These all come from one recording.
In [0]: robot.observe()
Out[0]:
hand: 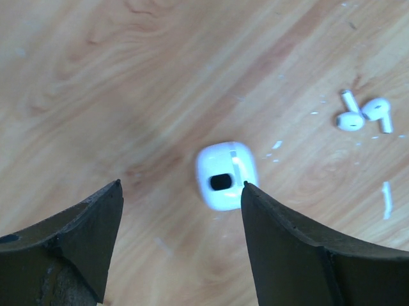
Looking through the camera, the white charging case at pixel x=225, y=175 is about 8.3 inches away.
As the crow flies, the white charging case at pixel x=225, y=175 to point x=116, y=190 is 3.8 inches.
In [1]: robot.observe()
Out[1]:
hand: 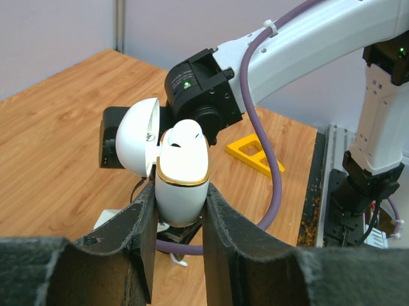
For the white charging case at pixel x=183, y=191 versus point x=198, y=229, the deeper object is point x=198, y=229.
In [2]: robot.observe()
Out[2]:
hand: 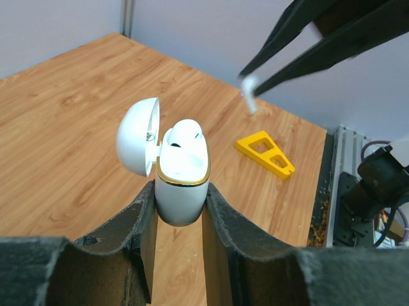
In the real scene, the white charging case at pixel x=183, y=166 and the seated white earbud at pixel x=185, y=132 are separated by 0.8 inches, point to point.
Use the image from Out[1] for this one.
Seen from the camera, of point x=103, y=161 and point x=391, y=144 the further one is point x=391, y=144.
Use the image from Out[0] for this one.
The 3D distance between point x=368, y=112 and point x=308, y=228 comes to 6.7 inches.
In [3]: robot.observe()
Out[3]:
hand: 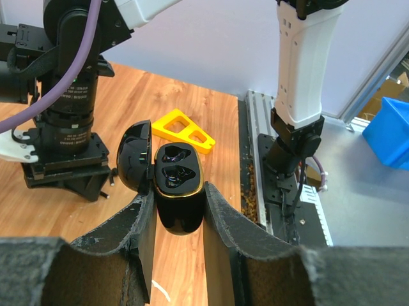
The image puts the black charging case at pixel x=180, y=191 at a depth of 4.6 inches.
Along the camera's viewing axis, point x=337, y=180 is 24.5 inches out.
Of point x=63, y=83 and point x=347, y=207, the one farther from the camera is point x=347, y=207.
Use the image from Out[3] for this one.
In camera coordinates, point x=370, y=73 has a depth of 29.9 inches.
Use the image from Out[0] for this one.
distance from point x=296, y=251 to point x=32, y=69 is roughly 9.2 inches
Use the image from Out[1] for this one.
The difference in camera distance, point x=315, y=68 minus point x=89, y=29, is -19.6 inches.
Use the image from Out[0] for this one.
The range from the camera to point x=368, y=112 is 8.8 inches.
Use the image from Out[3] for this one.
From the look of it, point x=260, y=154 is 23.6 inches from the camera.
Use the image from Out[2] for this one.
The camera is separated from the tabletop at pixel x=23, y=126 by 19.4 inches.
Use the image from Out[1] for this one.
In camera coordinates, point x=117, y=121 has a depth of 11.1 inches.
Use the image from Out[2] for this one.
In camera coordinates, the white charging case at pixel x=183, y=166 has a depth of 4.3 inches.
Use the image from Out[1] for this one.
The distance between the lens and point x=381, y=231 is 22.4 inches.
